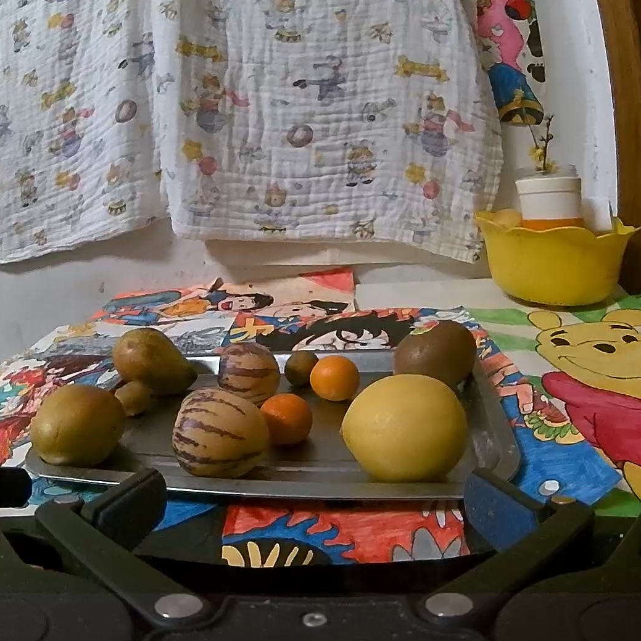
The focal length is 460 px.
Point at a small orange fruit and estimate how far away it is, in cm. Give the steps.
Location: (287, 414)
Edge pixels: (281, 394), (296, 443)
Apparent span = √((296 - 281)² + (443 - 394)²) = 51 px
Physical span ≈ 3.1 cm
Depth = focal length · physical span / apparent span = 460 · 3.1 / 51 = 28.0 cm
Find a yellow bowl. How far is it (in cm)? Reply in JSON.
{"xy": [568, 266], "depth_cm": 43.7}
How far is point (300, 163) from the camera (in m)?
0.58
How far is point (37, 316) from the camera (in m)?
0.73
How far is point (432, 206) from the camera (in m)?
0.58
